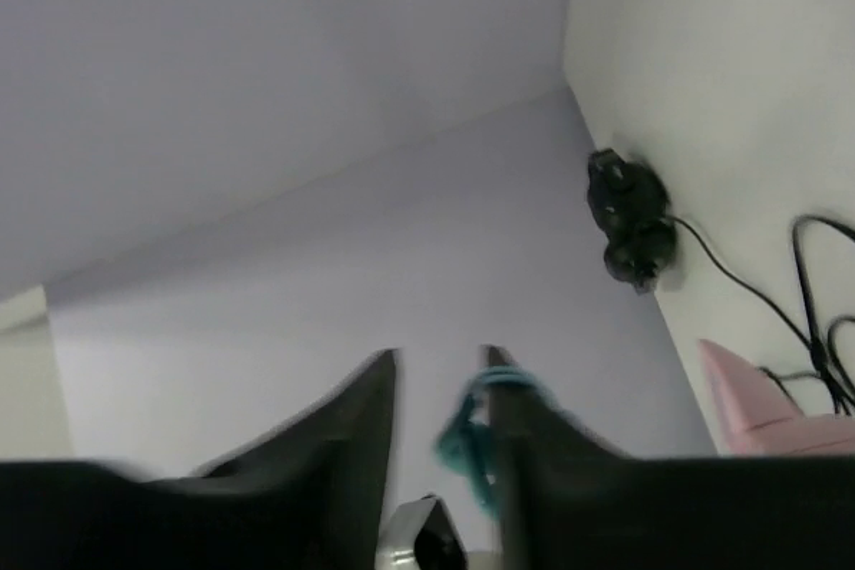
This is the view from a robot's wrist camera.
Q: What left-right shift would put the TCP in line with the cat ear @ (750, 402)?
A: My estimate is 10.0 cm to the right.
